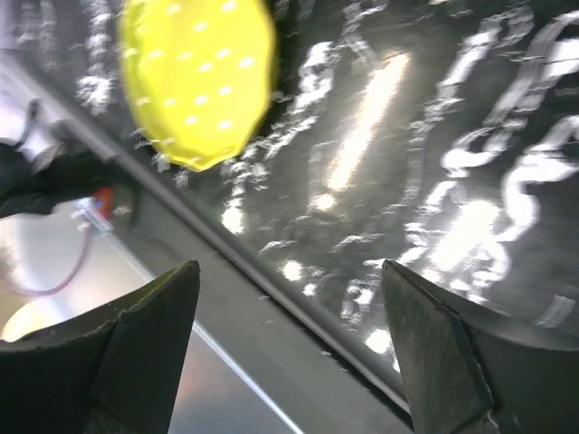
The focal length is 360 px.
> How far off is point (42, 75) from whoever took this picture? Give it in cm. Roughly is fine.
~52 cm
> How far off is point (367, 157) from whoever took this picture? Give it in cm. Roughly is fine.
~27 cm
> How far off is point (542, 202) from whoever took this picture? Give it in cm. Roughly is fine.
~22 cm
